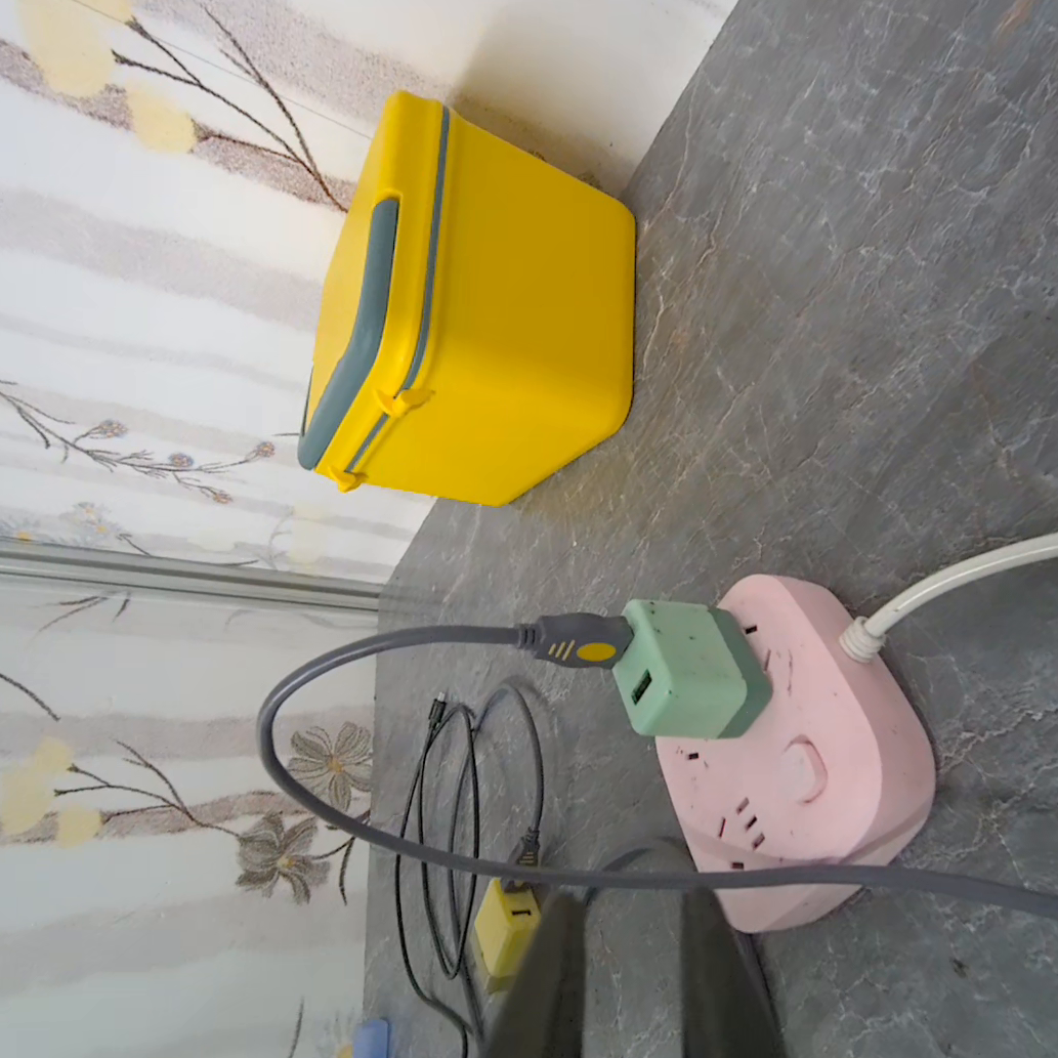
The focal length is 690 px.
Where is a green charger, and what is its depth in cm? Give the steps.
Position in the image: (691, 678)
Endpoints: (613, 666), (766, 674)
Size in pixels = sqrt((766 - 613)^2 + (674 - 666)^2) = 153 px
Actual size: about 5.1 cm
Depth = focal length * actual size / size in pixels = 690 * 5.1 / 153 = 23.0 cm
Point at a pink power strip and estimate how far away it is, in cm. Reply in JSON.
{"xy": [821, 785], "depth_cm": 21.0}
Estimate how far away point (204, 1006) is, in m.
0.69
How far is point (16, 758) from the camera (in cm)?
69.5
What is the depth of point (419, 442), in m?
0.42
